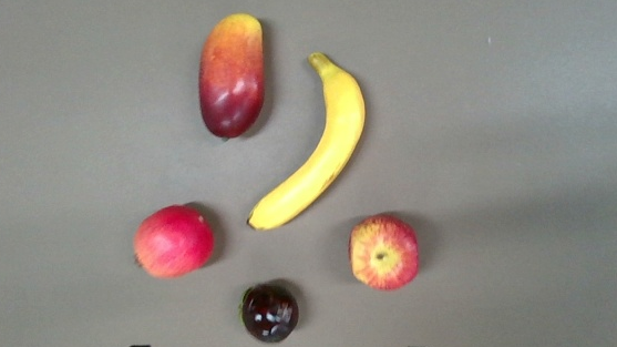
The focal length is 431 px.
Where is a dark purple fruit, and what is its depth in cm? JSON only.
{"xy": [270, 312], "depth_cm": 43.6}
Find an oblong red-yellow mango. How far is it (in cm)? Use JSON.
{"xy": [233, 73], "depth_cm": 40.5}
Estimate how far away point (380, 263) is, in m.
0.399
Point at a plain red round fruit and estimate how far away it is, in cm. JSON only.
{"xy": [175, 241], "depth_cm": 42.9}
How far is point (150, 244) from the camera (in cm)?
42.9
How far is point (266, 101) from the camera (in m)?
0.459
